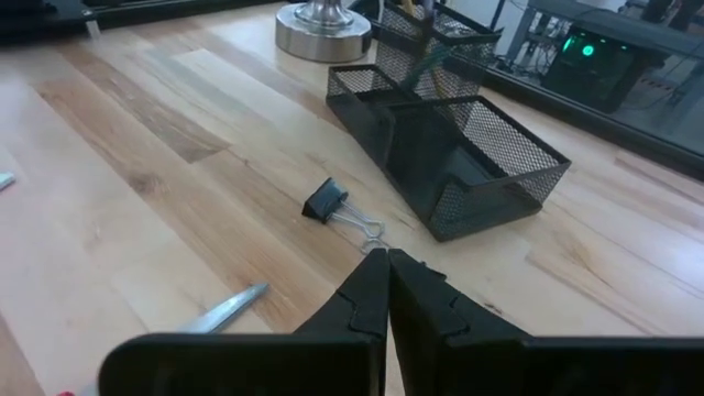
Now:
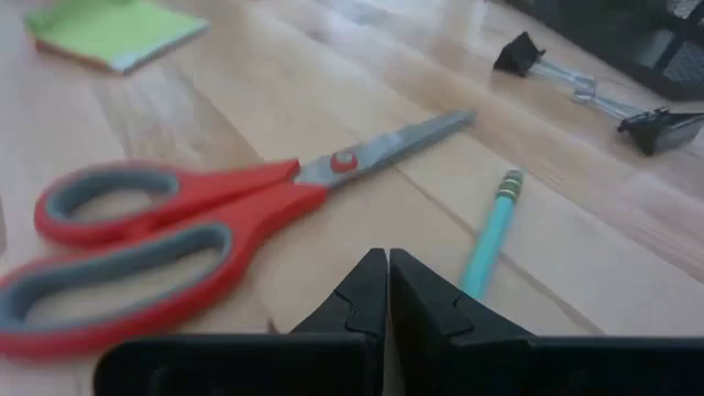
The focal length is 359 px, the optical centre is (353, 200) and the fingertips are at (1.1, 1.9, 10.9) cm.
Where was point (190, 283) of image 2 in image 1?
out of view
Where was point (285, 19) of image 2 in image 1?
[112, 163]
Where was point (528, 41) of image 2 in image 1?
[332, 186]
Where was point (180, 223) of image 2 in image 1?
out of view
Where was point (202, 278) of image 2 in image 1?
out of view
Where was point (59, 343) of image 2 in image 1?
out of view
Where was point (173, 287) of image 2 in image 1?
out of view
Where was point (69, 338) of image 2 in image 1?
out of view
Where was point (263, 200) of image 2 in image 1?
out of view
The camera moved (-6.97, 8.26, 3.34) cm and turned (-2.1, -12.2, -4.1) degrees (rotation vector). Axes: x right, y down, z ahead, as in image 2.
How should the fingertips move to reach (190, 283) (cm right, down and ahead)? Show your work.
Same point in image 1: out of view, so can't triangulate
Depth: about 10.3 cm
Right of the camera = (x - centre x) * depth / focal length = (190 - 353) * 10.3 / 359 = -4.7 cm
Down from the camera = (y - centre y) * depth / focal length = (283 - 200) * 10.3 / 359 = 2.4 cm
From the fingertips = (right, down, depth) - fingertips = (-4.7, 2.4, 10.3) - (1.1, 1.9, 10.9) = (-5.8, 0.5, -0.6) cm
Is that point where the fingertips would close? no
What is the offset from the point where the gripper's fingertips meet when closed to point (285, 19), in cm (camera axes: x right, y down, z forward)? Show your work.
Same point in image 1: (112, 163)
Lens distortion: small
Without the rotation = (112, 163) rotated by (2.1, 12.2, 4.1) degrees = (213, 141)
Parallax in y = 141 - 19 = 122 px
Pixels from centre = 141 - 200 = -59 px
Depth = (focal length * move down - pixels from centre * move ahead) / parallax = (359 * 8.26 - (-59) * 3.34) / 122 = (2965.34 - (-197.06)) / 122 = 3162.4 / 122 = 25.9 cm
Right of the camera = (x - centre x) * depth / focal length = (285 - 353) * 25.9 / 359 = -4.9 cm
Down from the camera = (y - centre y) * depth / focal length = (19 - 200) * 25.9 / 359 = -13.1 cm
From the fingertips = (right, down, depth) - fingertips = (-4.9, -13.1, 25.9) - (1.1, 1.9, 10.9) = (-6.0, -15.0, 15.0) cm
Is that point where the fingertips would close? no
